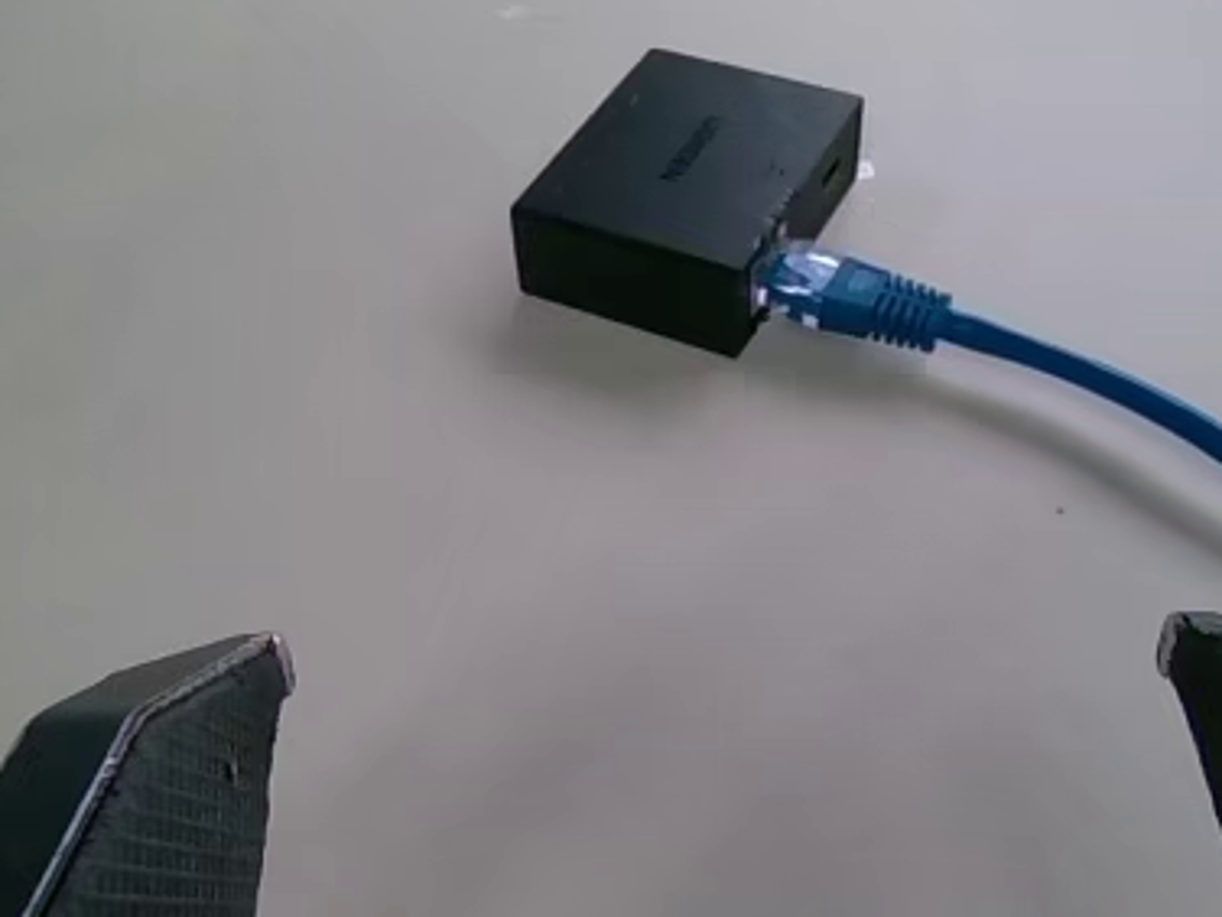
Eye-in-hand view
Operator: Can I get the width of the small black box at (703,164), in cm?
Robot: 4.8 cm
